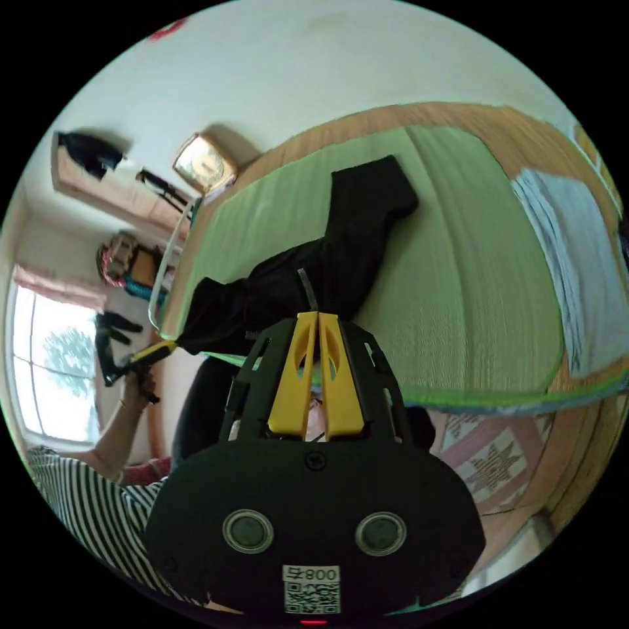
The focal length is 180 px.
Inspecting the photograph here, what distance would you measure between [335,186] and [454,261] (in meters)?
0.319

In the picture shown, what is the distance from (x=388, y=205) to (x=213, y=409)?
0.589 meters

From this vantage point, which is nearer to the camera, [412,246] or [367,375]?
[367,375]

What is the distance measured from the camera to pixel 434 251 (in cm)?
25.4

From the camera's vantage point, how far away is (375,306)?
10.83 inches

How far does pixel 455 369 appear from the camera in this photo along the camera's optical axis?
0.202m

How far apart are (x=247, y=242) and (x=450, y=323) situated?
0.546 metres

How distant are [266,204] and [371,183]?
354 millimetres

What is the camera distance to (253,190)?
23.79 inches

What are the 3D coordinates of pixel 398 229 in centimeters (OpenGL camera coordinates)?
(14.7, 16.0, -28.9)

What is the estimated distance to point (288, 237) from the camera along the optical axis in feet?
1.388

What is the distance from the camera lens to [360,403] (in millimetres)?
68

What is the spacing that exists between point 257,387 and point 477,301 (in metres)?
0.302

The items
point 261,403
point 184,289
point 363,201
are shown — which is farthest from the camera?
point 184,289

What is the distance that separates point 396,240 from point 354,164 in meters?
0.294

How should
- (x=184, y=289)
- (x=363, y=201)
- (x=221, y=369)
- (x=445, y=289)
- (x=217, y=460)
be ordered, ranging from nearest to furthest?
1. (x=217, y=460)
2. (x=445, y=289)
3. (x=363, y=201)
4. (x=221, y=369)
5. (x=184, y=289)

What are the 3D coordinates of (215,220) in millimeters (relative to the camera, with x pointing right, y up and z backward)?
(-471, 464, -722)

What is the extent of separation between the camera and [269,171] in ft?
1.955

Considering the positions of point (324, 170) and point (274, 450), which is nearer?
point (274, 450)

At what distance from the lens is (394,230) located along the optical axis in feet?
0.958

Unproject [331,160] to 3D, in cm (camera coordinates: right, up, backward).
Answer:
(4.5, 47.0, -43.0)

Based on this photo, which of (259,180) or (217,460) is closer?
(217,460)

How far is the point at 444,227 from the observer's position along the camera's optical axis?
0.255 m
